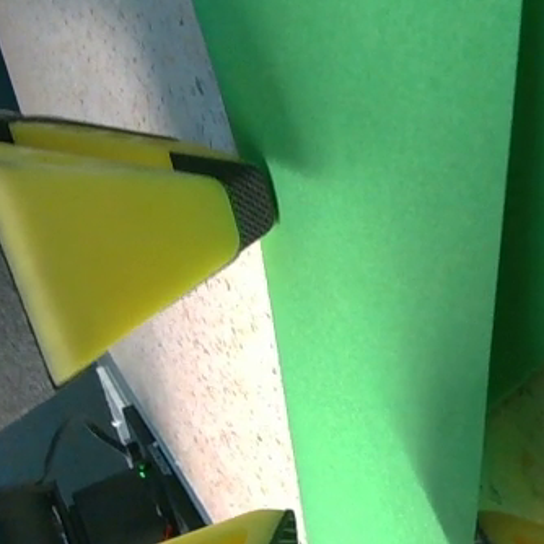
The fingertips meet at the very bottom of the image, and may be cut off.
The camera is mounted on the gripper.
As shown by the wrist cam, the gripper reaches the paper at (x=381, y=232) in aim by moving up.
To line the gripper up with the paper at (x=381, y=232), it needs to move 0.1 cm right.
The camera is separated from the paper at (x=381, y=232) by 10.5 cm.
